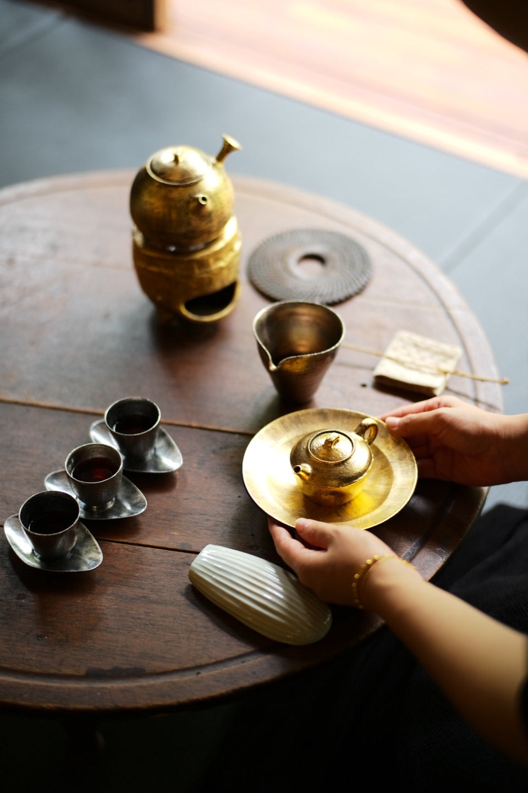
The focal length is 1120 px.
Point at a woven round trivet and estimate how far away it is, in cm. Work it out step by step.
Position in the image: (296, 279)
Endpoints: (247, 266), (371, 266)
Size in pixels = 371 - 247 = 124 px
Physical size ≈ 15.7 cm
Depth = focal length × physical size / size in pixels = 1120 × 15.7 / 124 = 141.8 cm
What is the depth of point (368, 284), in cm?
141.2
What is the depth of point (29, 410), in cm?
124.3
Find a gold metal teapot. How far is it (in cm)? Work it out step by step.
Position in the image: (187, 233)
Endpoints: (179, 146), (193, 320)
Size in pixels = √((193 - 179)² + (320 - 146)²) = 175 px
Physical size ≈ 19.9 cm
Depth = focal length × physical size / size in pixels = 1120 × 19.9 / 175 = 127.4 cm
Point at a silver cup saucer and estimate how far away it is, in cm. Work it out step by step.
Position in the image: (117, 509)
Endpoints: (44, 483), (146, 508)
Size in pixels = √((146 - 44)² + (508 - 483)²) = 105 px
Physical size ≈ 10.6 cm
Depth = focal length × physical size / size in pixels = 1120 × 10.6 / 105 = 113.1 cm
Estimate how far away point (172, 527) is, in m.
1.123
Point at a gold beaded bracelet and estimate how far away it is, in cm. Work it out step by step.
Position in the image: (364, 573)
Endpoints: (352, 591), (395, 553)
Size in pixels = √((395 - 352)² + (591 - 553)²) = 57 px
Physical size ≈ 5.2 cm
Depth = focal length × physical size / size in pixels = 1120 × 5.2 / 57 = 102.2 cm
